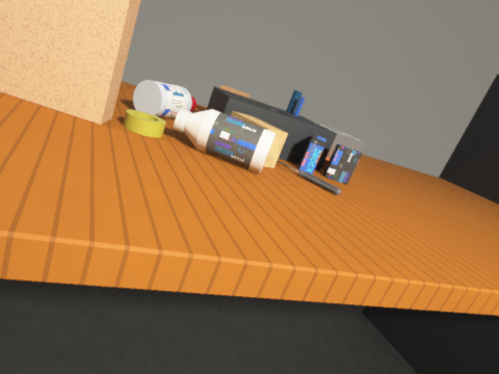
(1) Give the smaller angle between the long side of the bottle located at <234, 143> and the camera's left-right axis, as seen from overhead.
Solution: 8°
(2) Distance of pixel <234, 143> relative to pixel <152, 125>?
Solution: 4 inches
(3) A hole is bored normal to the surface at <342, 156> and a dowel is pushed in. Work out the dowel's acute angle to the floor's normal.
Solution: 90°
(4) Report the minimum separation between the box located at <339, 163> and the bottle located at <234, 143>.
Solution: 6 inches
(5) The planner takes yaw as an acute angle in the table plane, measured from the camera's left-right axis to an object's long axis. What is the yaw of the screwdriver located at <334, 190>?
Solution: 37°
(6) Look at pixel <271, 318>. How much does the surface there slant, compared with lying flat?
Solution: 0°
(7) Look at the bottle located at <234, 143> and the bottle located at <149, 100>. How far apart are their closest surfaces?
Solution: 3 inches
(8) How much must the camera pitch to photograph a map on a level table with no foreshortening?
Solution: 74°
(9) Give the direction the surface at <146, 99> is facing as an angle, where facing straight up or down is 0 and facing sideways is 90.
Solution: 90°
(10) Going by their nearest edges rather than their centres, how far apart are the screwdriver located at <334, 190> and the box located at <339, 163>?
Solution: 3 inches
